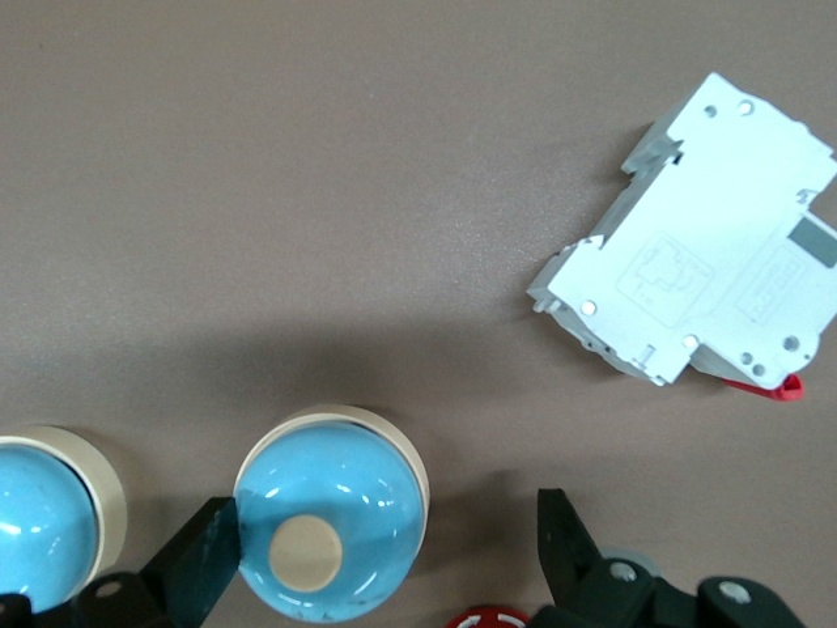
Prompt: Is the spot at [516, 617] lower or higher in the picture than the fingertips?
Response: lower

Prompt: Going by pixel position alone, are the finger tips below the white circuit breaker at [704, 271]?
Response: yes

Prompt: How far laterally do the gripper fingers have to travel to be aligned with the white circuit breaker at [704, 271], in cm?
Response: right by 8.5

